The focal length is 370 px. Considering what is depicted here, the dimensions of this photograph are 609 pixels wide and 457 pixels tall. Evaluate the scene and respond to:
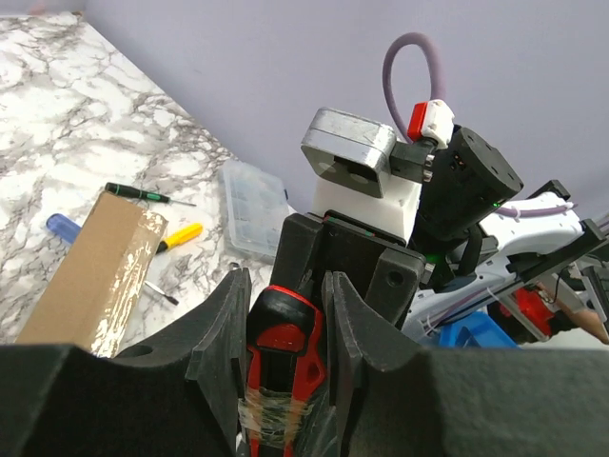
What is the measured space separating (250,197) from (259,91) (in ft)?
0.75

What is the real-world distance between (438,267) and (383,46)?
0.50 metres

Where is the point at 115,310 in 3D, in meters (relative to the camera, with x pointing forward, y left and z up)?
(0.284, 0.148, -0.060)

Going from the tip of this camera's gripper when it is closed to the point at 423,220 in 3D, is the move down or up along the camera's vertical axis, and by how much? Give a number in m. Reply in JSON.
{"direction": "up", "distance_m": 0.028}

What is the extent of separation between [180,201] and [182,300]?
189 millimetres

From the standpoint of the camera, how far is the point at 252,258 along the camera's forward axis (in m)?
0.67

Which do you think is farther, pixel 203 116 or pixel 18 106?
pixel 203 116

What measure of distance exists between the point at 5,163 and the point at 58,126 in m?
0.11

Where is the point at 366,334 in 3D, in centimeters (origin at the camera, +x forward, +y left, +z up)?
(8.3, -1.3, -2.3)

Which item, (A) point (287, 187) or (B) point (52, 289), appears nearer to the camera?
(B) point (52, 289)

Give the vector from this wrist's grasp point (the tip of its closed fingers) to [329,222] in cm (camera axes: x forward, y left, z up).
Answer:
(5.8, -1.9, 2.5)

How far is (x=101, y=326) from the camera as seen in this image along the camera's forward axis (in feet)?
0.89

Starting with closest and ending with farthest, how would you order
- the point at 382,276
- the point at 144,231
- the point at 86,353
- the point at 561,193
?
the point at 86,353 → the point at 382,276 → the point at 144,231 → the point at 561,193

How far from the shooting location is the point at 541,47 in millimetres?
593

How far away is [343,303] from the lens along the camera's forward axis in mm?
104

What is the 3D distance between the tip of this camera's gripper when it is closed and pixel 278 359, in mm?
41

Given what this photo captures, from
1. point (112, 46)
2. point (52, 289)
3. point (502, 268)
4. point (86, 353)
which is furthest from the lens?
point (112, 46)

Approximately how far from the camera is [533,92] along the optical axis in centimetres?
62.8

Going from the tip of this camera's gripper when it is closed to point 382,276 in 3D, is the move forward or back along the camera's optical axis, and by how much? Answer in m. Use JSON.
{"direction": "forward", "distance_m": 0.034}

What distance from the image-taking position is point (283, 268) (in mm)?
209

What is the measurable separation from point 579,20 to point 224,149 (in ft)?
2.16

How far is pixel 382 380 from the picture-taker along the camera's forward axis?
44 millimetres

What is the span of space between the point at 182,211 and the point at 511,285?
0.69 metres

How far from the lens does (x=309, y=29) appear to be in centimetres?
67.7

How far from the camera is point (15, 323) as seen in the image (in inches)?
15.48

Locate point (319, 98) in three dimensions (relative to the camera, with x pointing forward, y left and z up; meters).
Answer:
(0.734, -0.023, 0.265)

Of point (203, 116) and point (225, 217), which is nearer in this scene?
point (225, 217)
